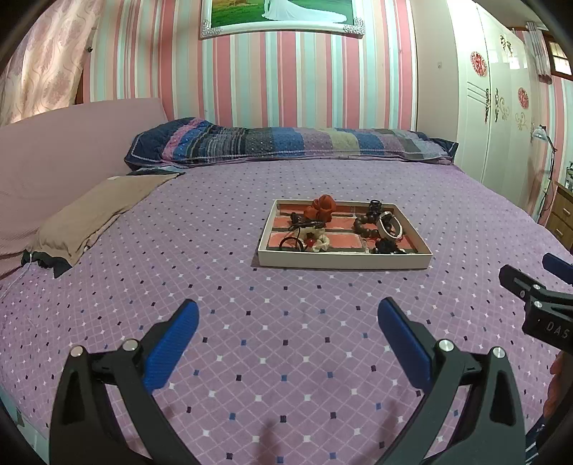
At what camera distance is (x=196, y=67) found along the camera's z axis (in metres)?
1.349

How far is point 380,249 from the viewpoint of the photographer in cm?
41.2

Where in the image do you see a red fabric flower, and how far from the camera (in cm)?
(320, 206), 51.5 cm

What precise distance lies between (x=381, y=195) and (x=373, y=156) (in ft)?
2.009

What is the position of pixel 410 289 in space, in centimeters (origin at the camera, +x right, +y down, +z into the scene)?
(21.3, 9.4, 32.6)

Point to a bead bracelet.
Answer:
[366,225]

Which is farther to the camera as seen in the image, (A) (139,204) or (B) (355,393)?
(A) (139,204)

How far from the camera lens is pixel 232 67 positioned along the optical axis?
138.1 cm

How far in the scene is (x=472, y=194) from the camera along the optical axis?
2.409 feet

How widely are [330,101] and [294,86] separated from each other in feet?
1.058

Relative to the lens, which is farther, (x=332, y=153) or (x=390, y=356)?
(x=332, y=153)

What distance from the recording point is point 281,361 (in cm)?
23.4

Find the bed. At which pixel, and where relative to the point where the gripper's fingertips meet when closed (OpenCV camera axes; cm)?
(250,322), offset (-5.0, 8.7, 15.6)

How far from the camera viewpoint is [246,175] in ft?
3.067

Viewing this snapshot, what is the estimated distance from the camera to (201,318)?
0.944 feet

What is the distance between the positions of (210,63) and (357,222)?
1818 millimetres

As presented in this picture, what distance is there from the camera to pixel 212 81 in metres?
1.433

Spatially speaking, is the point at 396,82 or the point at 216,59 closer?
the point at 216,59

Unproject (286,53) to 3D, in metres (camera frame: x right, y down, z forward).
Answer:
(0.001, -1.462, 1.340)

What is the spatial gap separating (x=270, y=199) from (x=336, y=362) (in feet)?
1.753
